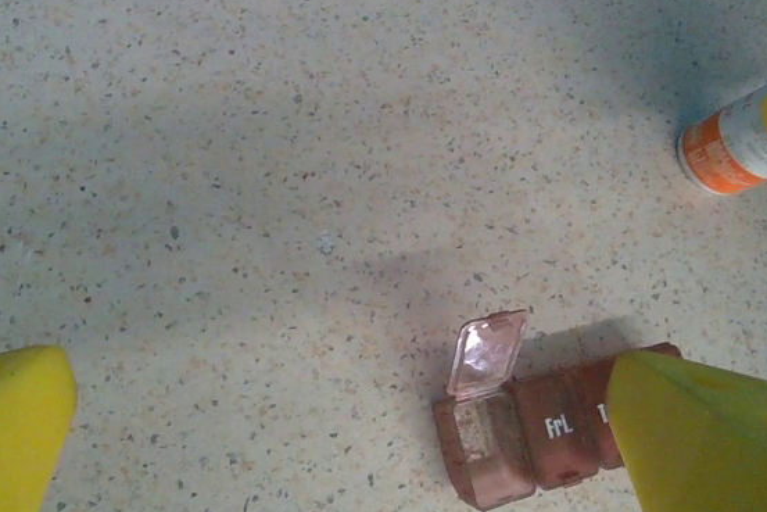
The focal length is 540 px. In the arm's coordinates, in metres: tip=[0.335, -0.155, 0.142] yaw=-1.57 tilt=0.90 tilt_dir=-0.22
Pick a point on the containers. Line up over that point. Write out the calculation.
Containers: at (540, 439)
Going straight down, the gripper lands at: (251, 392)
Gap right in the image ≈ 0.109 m
Gap up in the image ≈ -0.016 m
Image right, in the arm's axes = (cos(yaw), sin(yaw)) = (cos(-1.57), sin(-1.57)) = (0.001, -1.000)
Image up, in the arm's axes = (-sin(yaw), cos(yaw)) = (1.000, 0.001)
Move = gap right · image right + gap up · image up = 0.109 · (0.001, -1.000) + (-0.016) · (1.000, 0.001) = (-0.016, -0.109) m
Goal = tip + move = (0.335, -0.155) + (-0.016, -0.109) = (0.319, -0.264) m
Distance to move = √((-0.016)² + (-0.109)²) = 0.110 m
Already lined up (within 0.02 m)? 0.110 ≥ 0.02, so no
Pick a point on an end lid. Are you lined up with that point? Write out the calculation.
End lid: at (488, 351)
Going straight down, the gripper lands at: (251, 392)
Gap right in the image ≈ 0.081 m
Gap up in the image ≈ 0.014 m
Image right, in the arm's axes = (cos(yaw), sin(yaw)) = (cos(-1.57), sin(-1.57)) = (0.001, -1.000)
Image up, in the arm's axes = (-sin(yaw), cos(yaw)) = (1.000, 0.001)
Move = gap right · image right + gap up · image up = 0.081 · (0.001, -1.000) + 0.014 · (1.000, 0.001) = (0.014, -0.081) m
Goal = tip + move = (0.335, -0.155) + (0.014, -0.081) = (0.349, -0.236) m
Distance to move = √(0.014² + (-0.081)²) = 0.082 m
Lined up (within 0.02 m)? 0.082 ≥ 0.02, so no
